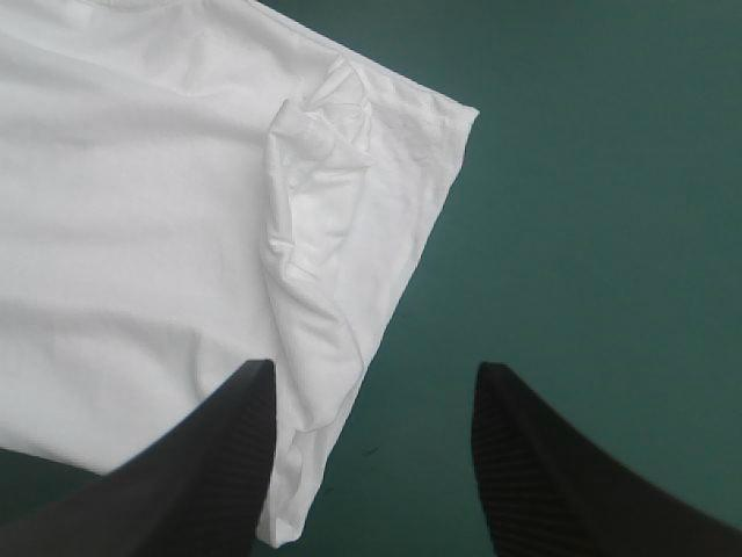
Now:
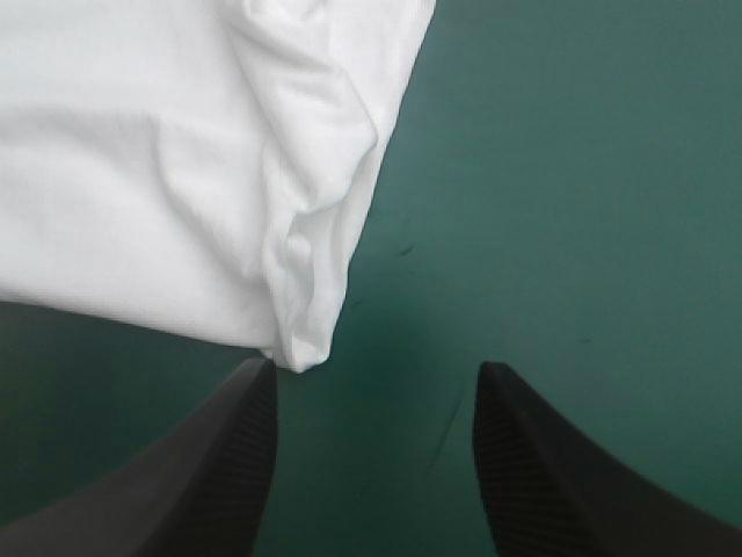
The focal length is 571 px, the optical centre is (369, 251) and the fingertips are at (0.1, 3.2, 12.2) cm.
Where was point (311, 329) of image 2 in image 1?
[291, 511]
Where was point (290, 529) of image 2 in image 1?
out of view
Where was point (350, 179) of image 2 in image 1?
[339, 407]
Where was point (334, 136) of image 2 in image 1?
[332, 372]
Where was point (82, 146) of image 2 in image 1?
[136, 344]
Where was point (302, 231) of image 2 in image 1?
[297, 444]
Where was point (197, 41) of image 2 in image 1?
[238, 270]
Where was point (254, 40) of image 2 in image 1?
[283, 287]
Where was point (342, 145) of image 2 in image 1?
[336, 380]
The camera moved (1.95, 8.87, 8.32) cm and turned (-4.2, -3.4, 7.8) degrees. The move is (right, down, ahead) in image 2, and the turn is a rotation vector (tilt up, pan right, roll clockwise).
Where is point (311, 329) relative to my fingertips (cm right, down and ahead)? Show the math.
In image 1: (291, 511)
Lens distortion: small
With the camera's turn undone = (291, 511) rotated by (4.2, 3.4, -7.8) degrees = (359, 467)
Shift in y = 467 - 329 = 138 px
Pixels from centre = 467 - 251 = 216 px
Depth = (focal length · move down - pixels from centre · move ahead) / shift = (571 · 8.87 - 216 · 8.32) / 138 = (5064.77 - 1797.12) / 138 = 3267.65 / 138 = 23.7 cm
Right of the camera = (x - centre x) · depth / focal length = (311 - 369) · 23.7 / 571 = -2.4 cm
Down from the camera = (y - centre y) · depth / focal length = (329 - 251) · 23.7 / 571 = 3.2 cm
Offset = (right, down, depth) - fingertips = (-2.4, 3.2, 23.7) - (0.1, 3.2, 12.2) = (-2.5, 0.0, 11.5) cm
Is that point where the fingertips would close? no
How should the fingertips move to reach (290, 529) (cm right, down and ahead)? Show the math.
In image 1: out of view, so can't triangulate
Estimated depth ≈ 24.2 cm
Right of the camera = (x - centre x) · depth / focal length = (290 - 369) · 24.2 / 571 = -3.3 cm
Down from the camera = (y - centre y) · depth / focal length = (529 - 251) · 24.2 / 571 = 11.8 cm
Offset = (right, down, depth) - fingertips = (-3.3, 11.8, 24.2) - (0.1, 3.2, 12.2) = (-3.4, 8.6, 12.0) cm
Is that point where the fingertips would close? no
